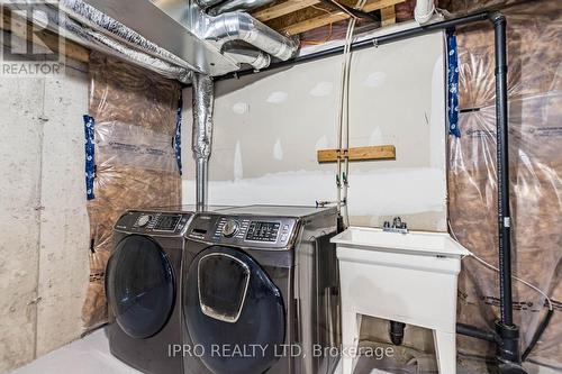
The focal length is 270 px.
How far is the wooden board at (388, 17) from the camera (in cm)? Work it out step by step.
Edges: (388, 6), (388, 26)
Actual size ≈ 13.0 cm
Size in the image = 26 - 6 = 20 px
Depth = focal length * actual size / size in the image = 270 * 13.0 / 20 = 175.5 cm
